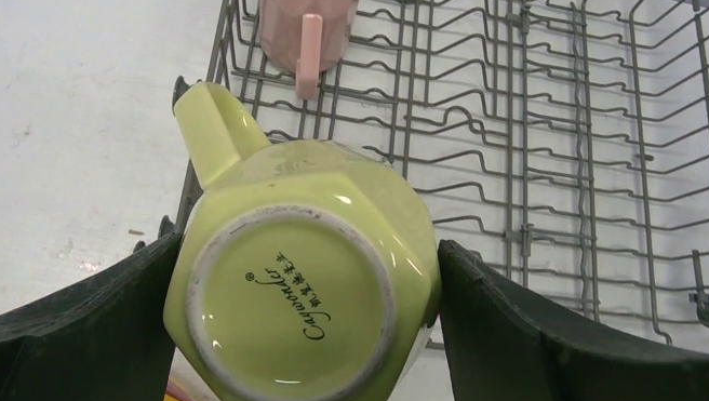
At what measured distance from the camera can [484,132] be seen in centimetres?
45.2

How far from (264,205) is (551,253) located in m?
0.394

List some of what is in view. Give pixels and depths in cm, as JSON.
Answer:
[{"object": "dish rack", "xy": [522, 91], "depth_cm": 47.6}, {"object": "pale yellow mug", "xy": [306, 297], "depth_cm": 10.3}]

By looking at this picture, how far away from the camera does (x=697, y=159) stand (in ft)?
1.467

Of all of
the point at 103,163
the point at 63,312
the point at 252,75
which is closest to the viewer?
the point at 63,312

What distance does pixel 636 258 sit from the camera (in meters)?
0.453

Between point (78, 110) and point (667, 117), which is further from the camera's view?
point (667, 117)

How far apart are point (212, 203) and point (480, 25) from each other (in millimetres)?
453

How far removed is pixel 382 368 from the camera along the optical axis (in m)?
0.106

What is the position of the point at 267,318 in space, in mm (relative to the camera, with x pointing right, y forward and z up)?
(-20, 104, -26)

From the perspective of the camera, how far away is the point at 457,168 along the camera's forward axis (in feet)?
1.448

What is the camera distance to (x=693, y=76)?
476 mm

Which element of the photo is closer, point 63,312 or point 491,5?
point 63,312

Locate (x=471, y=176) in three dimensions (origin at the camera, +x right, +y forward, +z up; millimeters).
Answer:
(108, 442, 22)

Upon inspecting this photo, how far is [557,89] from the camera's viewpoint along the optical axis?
485 mm

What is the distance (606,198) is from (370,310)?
17.06 inches

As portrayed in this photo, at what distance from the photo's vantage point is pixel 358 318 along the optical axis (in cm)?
10.4

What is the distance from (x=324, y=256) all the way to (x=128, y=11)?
1.362 feet
